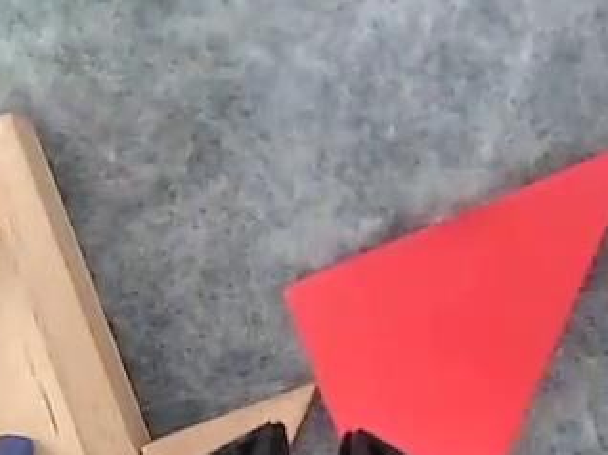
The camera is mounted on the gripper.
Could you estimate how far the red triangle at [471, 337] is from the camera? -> About 15.2 centimetres.
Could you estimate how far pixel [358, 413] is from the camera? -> About 15.7 centimetres.
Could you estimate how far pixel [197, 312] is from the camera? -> About 16.7 centimetres.
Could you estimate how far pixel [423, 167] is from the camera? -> About 16.2 centimetres.
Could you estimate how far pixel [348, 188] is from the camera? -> About 16.4 centimetres.
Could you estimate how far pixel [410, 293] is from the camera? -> About 15.4 centimetres.
